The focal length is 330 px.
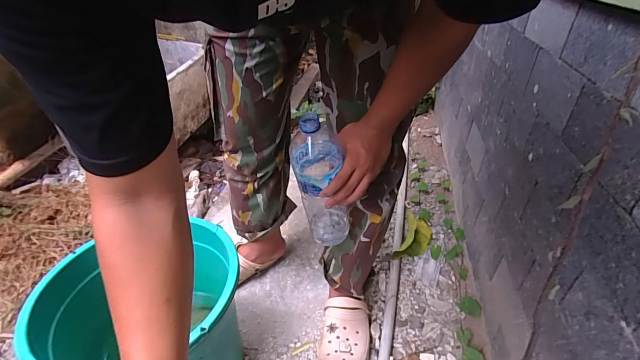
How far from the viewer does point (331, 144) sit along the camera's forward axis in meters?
0.556

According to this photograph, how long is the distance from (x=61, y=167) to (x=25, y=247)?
479mm

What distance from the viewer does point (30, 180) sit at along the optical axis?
4.202 ft

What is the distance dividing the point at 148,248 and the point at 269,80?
40.4cm

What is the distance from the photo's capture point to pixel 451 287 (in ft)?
2.974

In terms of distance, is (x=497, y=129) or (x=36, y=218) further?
(x=36, y=218)

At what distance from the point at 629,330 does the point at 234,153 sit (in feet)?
2.290

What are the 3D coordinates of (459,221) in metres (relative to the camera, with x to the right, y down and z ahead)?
(0.466, 0.139, 1.092)

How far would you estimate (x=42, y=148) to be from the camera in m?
1.381

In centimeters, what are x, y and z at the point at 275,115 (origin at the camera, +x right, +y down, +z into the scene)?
(-9.3, -13.5, 68.5)

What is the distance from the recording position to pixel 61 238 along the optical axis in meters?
1.030

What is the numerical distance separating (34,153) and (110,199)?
1433mm

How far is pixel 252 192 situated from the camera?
0.805 m

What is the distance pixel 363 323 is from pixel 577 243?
46.5 centimetres

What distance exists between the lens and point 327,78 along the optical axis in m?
0.597

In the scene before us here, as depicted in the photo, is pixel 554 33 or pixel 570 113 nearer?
pixel 570 113

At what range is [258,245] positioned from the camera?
0.948 meters

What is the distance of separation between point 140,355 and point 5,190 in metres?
1.387

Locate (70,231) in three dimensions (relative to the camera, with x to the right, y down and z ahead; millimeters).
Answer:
(-803, 164, 1053)

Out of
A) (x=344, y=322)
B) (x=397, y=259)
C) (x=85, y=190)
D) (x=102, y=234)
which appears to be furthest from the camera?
(x=85, y=190)

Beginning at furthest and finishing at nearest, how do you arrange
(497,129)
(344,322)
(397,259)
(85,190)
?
(85,190), (397,259), (497,129), (344,322)

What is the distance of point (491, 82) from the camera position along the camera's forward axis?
3.047 ft

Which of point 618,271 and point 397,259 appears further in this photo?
point 397,259
